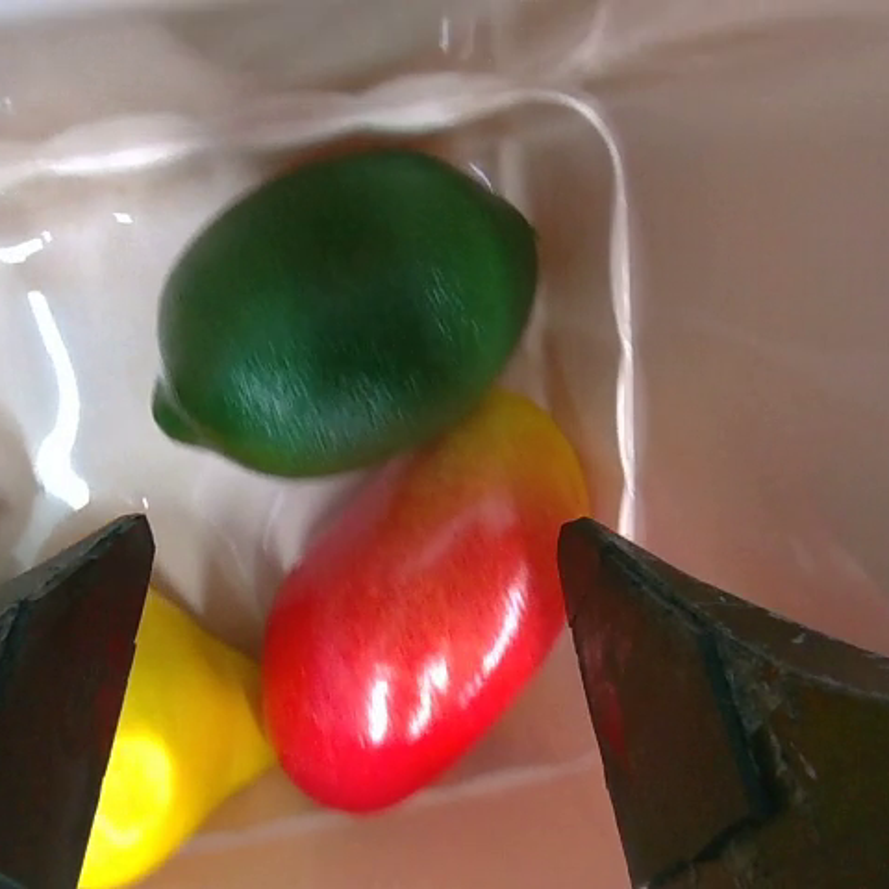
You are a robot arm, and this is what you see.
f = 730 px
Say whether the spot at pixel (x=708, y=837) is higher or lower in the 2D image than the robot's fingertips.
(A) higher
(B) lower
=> (B)
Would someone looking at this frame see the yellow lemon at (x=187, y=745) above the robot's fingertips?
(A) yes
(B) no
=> (B)
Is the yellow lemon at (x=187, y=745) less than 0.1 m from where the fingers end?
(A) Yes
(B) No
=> (A)
